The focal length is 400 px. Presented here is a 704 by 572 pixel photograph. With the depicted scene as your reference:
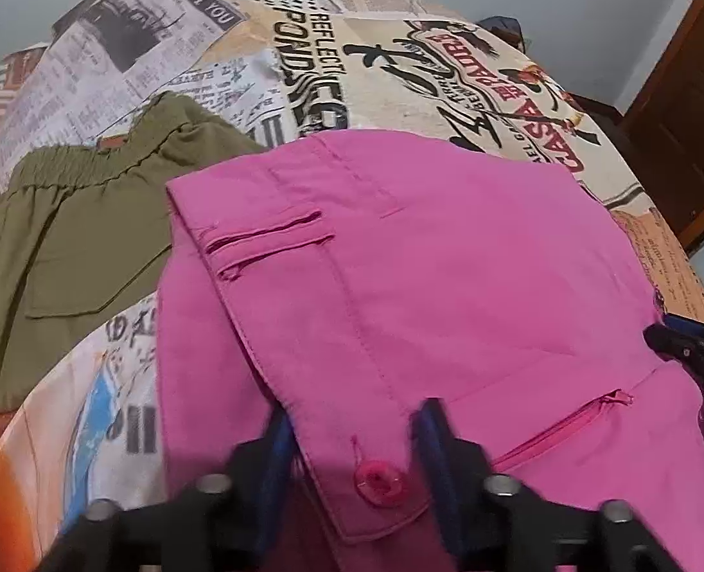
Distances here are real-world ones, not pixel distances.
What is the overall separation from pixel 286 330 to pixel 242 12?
0.394 meters

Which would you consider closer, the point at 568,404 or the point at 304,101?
the point at 568,404

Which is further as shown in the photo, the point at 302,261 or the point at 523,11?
the point at 523,11

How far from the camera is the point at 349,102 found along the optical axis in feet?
0.752

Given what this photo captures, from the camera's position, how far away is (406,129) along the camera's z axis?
9.64 inches

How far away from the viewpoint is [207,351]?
11.5cm

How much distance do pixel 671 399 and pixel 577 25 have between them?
1875mm

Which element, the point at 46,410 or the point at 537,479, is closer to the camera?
the point at 537,479

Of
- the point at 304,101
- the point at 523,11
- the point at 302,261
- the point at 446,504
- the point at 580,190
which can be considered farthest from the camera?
the point at 523,11

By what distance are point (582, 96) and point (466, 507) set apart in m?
2.266

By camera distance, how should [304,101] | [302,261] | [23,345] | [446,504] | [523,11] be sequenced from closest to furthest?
1. [446,504]
2. [302,261]
3. [23,345]
4. [304,101]
5. [523,11]

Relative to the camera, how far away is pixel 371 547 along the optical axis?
0.287 feet

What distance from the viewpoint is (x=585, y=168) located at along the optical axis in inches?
12.77

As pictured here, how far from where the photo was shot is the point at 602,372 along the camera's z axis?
0.135 meters

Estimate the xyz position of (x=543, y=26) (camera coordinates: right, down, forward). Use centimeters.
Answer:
(80.6, -113.1, 128.1)

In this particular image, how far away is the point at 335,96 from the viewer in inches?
8.98

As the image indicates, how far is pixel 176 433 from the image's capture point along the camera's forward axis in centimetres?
10.0

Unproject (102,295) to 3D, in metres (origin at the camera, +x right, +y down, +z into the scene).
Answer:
(-0.148, 0.004, 0.201)

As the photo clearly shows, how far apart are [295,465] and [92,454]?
0.076 metres

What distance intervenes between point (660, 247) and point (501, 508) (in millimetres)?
335

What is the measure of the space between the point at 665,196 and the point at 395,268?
2.031 m

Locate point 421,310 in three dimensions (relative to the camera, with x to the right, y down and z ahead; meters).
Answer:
(0.025, 0.009, 0.141)

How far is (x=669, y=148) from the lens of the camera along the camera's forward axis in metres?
1.445
